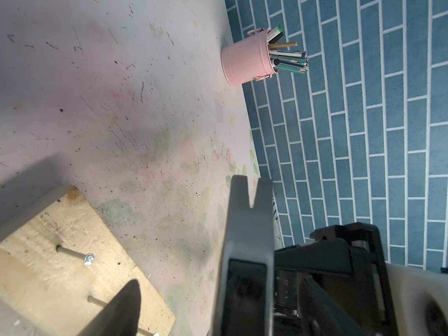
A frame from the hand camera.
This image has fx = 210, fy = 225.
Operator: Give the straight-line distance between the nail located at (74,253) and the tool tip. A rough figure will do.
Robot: approx 14 cm
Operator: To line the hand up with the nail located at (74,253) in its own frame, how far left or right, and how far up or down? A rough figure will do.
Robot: 12 cm to the left, then 5 cm down
